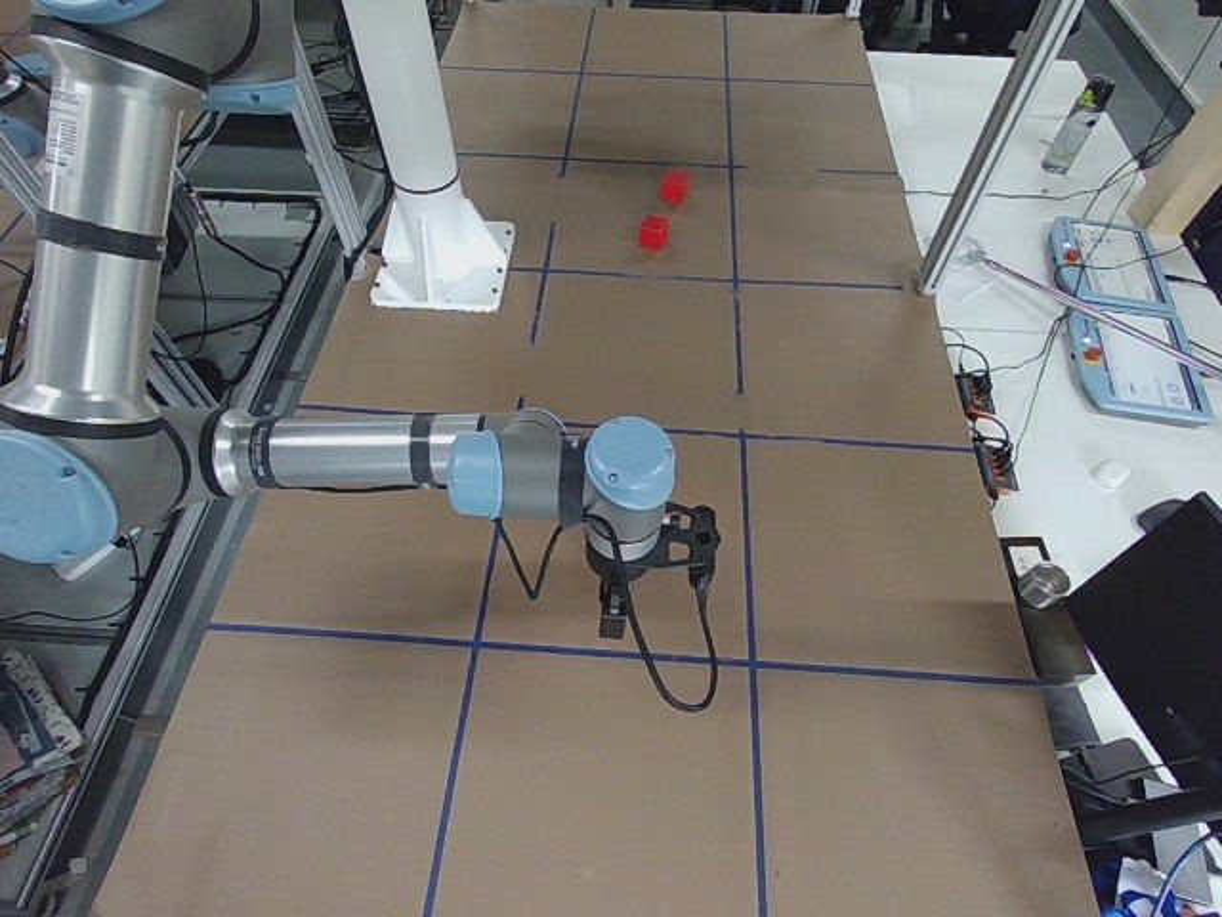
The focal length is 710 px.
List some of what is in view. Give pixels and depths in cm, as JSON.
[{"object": "aluminium frame post", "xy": [1049, 31], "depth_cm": 101.8}, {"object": "clear water bottle", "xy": [1075, 130], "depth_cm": 178.2}, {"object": "orange black connector box one", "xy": [974, 386], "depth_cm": 138.5}, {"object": "orange black connector box two", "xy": [993, 453], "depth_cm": 129.5}, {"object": "steel cup", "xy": [1043, 585], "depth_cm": 108.9}, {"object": "stack of books", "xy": [41, 751], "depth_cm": 153.1}]
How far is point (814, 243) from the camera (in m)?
1.538
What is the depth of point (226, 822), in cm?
89.3
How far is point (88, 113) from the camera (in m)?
0.528
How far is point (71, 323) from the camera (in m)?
0.560
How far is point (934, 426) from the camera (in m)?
1.251
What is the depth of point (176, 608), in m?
1.918
